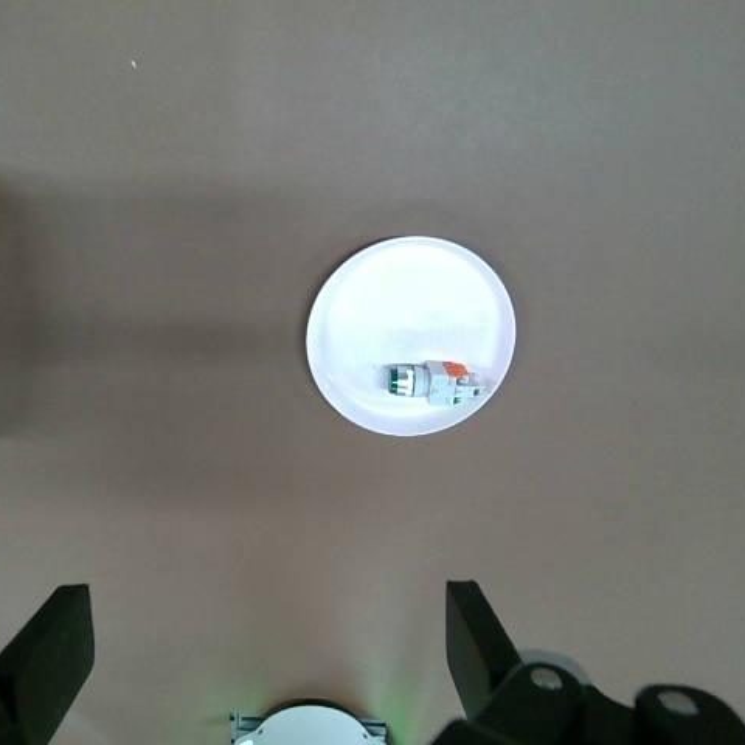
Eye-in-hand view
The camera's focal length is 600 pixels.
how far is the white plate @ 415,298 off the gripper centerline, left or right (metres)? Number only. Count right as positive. 0.109
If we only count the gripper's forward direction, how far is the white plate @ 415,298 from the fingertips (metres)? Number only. 0.382
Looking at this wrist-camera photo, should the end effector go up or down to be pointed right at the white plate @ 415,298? up
